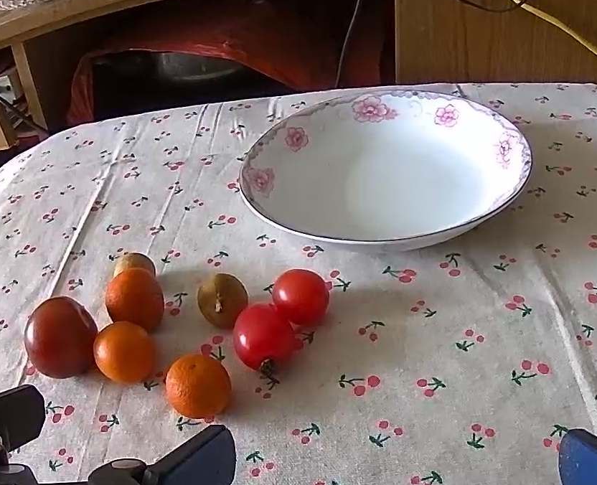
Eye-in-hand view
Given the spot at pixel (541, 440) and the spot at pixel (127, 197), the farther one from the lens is the spot at pixel (127, 197).
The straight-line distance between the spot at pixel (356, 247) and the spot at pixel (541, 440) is 133 mm.
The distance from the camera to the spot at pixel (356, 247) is 274 mm.
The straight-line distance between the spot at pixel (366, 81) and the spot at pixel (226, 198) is 276 mm.
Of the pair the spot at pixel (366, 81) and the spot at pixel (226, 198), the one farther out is the spot at pixel (366, 81).
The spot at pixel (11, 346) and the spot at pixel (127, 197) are 150 mm apart.
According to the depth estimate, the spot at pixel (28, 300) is 325 mm from the camera.
